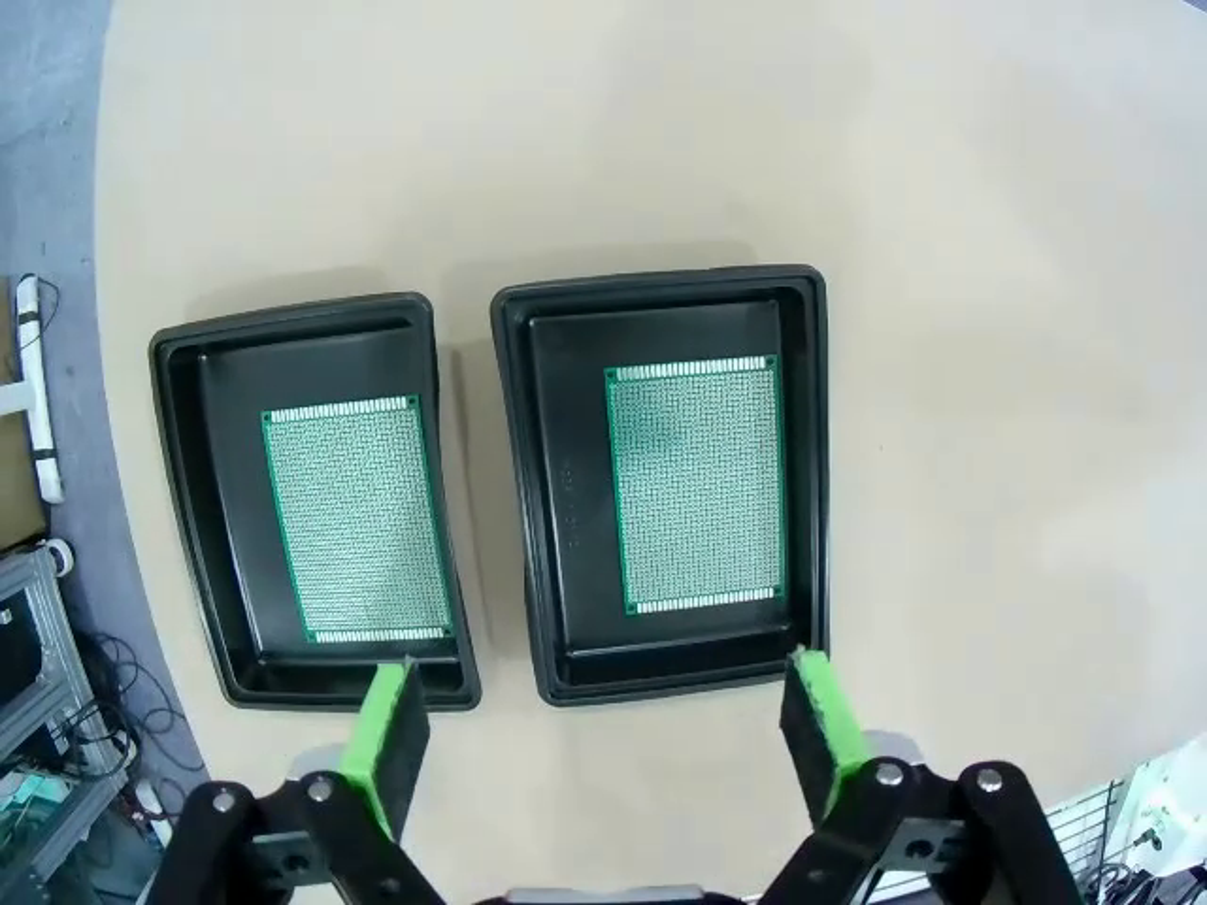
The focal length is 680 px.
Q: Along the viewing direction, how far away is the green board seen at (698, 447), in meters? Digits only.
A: 0.313
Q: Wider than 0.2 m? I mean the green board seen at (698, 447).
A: no
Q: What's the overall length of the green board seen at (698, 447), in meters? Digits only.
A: 0.118
